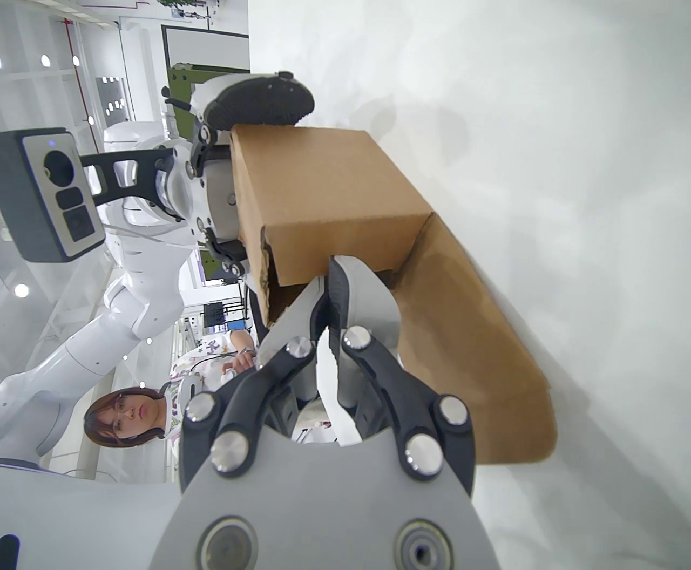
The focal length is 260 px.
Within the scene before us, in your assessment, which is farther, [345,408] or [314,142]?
[314,142]

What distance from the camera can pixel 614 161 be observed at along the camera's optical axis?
0.199 feet

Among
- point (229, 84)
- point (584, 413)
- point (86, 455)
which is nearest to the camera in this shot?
point (584, 413)

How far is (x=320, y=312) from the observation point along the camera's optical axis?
0.343ft

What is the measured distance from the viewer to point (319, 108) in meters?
0.22

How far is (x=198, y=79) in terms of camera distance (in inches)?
24.21

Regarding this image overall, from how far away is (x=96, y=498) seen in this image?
305 millimetres

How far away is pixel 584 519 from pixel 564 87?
14.1 cm

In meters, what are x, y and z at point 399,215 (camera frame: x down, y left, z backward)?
(-0.025, -0.026, -0.115)

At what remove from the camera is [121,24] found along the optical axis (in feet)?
12.58

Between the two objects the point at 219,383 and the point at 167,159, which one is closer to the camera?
the point at 167,159

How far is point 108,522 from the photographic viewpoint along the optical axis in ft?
0.94

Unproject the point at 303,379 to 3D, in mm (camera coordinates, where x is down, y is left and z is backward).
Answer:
(34, 12, -80)

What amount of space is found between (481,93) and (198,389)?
103.6 centimetres

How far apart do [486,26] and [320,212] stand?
0.297ft

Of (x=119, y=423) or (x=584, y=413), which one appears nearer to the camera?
(x=584, y=413)

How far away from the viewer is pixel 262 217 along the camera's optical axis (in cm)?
9.7

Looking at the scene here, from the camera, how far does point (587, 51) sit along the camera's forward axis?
0.06 meters

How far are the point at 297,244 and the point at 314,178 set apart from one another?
34 millimetres

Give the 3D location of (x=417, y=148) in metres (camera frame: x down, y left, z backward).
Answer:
(-0.061, -0.038, -0.127)

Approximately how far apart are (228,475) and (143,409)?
41.60 inches

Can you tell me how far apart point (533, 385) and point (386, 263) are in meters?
0.08

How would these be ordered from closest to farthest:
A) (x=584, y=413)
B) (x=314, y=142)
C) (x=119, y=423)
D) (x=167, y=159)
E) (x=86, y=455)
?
(x=584, y=413), (x=314, y=142), (x=167, y=159), (x=119, y=423), (x=86, y=455)
